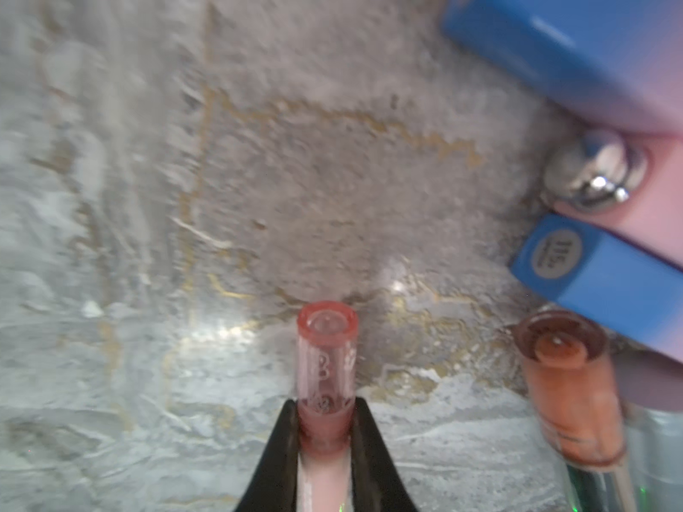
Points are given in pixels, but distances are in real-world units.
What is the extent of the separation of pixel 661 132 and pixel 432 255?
54 millimetres

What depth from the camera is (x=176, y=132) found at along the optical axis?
0.07 m

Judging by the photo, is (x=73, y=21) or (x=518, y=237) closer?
(x=73, y=21)

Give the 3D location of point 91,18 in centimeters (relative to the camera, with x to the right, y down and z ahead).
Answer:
(-5.9, -5.2, 6.3)

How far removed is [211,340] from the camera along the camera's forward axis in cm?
9.5

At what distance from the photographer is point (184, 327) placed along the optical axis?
0.304 ft

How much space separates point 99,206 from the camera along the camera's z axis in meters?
0.08

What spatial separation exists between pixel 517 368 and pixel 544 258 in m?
0.05

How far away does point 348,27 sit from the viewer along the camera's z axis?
6.8 centimetres

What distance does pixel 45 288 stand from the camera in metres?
0.08

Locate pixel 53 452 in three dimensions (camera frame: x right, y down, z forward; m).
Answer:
(-0.114, 0.073, 0.108)

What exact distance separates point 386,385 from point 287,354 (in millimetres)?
38

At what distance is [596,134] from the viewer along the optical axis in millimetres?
70

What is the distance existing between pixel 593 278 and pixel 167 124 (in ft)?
0.37

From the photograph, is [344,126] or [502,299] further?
[502,299]

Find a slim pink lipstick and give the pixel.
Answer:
[325, 350]

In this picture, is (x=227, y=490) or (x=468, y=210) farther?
(x=227, y=490)

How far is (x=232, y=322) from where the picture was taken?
0.09 metres
